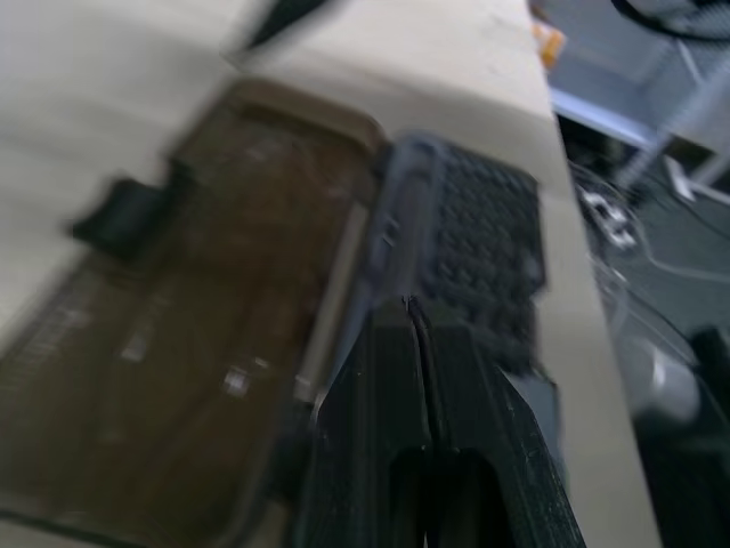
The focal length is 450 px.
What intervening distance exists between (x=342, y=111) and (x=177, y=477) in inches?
7.55

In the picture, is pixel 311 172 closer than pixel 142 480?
No

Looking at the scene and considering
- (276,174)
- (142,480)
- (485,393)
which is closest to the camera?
(485,393)

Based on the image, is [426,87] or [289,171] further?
[426,87]

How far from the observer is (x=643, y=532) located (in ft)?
0.505

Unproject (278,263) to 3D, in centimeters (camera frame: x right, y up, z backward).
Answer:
(-3.2, 0.5, -17.0)

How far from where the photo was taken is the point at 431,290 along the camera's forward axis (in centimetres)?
17.2

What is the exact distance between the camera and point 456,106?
0.939 ft

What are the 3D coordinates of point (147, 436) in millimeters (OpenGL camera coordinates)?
(-58, -43, -121)

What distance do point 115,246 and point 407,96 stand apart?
19.3cm

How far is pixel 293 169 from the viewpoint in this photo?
0.665ft

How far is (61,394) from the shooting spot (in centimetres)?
12.2

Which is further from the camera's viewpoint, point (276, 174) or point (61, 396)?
point (276, 174)

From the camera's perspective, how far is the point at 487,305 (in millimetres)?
177

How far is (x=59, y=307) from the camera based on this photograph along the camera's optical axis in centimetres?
13.8

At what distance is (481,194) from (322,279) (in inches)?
3.73

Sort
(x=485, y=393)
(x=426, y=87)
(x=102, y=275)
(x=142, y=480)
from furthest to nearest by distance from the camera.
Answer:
(x=426, y=87), (x=102, y=275), (x=142, y=480), (x=485, y=393)

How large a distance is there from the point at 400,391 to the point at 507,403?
0.015 metres

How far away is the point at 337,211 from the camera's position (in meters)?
0.195

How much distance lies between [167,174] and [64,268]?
5.5cm

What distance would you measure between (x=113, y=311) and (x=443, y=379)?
11.8 cm

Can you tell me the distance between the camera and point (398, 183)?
207 millimetres

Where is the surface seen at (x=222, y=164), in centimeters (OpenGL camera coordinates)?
(-6.0, 4.8, -19.2)
